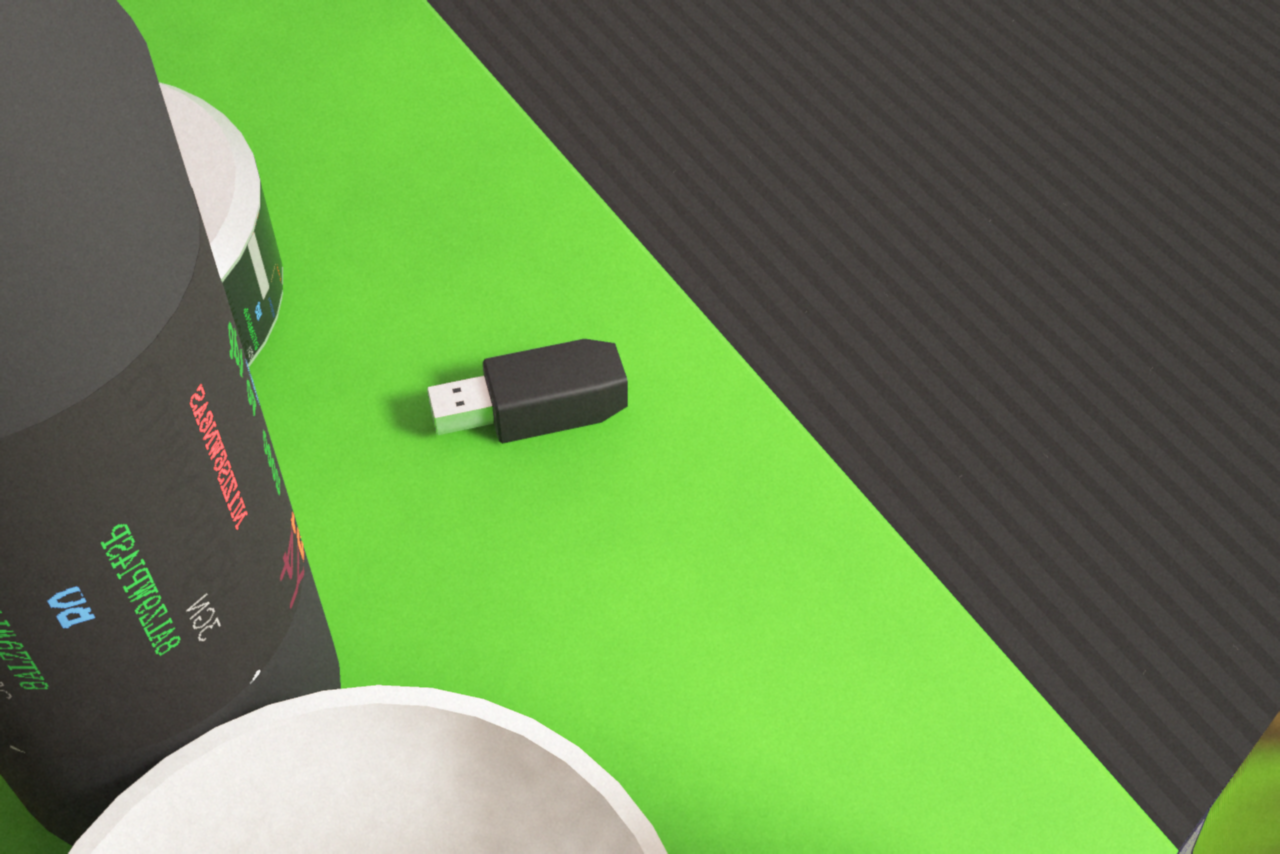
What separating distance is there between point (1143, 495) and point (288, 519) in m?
1.089

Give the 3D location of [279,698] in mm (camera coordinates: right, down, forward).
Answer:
(-58, 44, 248)

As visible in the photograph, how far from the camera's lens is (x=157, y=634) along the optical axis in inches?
8.35

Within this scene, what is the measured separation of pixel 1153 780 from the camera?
1080 mm

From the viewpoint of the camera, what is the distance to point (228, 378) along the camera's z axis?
0.203 m

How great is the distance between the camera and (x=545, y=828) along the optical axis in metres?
0.244

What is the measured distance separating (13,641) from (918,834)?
15.0cm

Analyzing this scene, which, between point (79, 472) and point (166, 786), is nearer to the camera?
point (79, 472)

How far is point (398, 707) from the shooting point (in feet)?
0.784

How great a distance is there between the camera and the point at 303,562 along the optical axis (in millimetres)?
250

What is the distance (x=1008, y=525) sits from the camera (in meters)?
1.210

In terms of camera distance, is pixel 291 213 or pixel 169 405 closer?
pixel 169 405

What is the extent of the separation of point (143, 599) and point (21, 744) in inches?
1.63

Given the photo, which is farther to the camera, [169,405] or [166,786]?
[166,786]

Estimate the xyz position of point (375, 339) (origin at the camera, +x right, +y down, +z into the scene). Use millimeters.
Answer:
(-57, -19, 332)

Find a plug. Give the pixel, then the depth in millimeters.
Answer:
(536, 391), 307 millimeters

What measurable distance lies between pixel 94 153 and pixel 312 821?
128 mm

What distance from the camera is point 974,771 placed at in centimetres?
27.2
